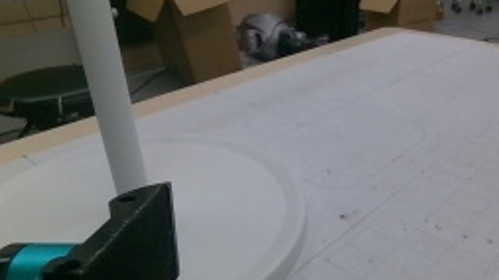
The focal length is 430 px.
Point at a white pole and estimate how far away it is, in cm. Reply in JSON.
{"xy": [101, 60], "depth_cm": 21.3}
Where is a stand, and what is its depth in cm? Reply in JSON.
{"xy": [206, 217], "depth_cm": 26.0}
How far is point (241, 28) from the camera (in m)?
2.595
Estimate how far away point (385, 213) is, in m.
0.279
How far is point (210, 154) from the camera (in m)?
0.329
